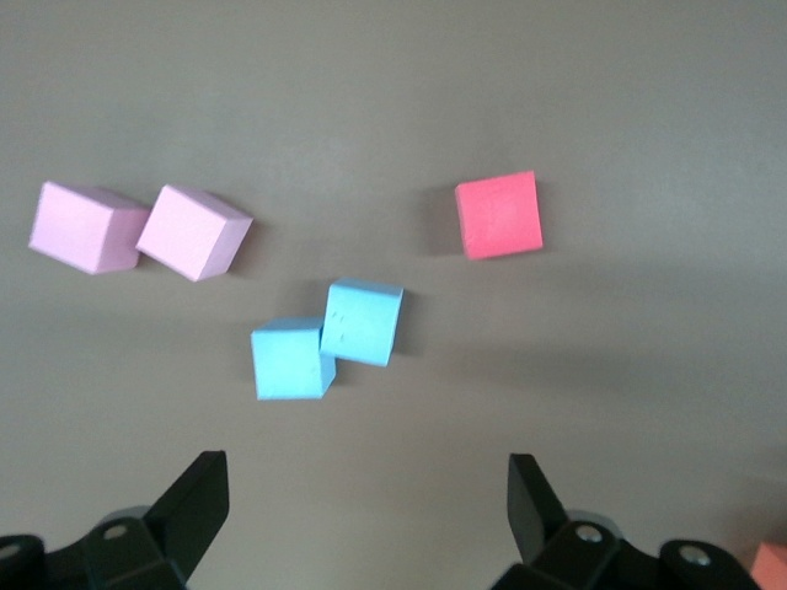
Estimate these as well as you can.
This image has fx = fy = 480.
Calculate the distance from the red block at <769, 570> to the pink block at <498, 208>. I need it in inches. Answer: Approximately 17.8 in
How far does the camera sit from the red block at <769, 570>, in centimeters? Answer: Approximately 46.8 cm
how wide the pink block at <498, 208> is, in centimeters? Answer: Approximately 6.1 cm
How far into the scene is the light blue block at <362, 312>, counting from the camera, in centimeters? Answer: Approximately 40.5 cm
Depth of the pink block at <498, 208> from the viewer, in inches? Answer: Approximately 15.0 in
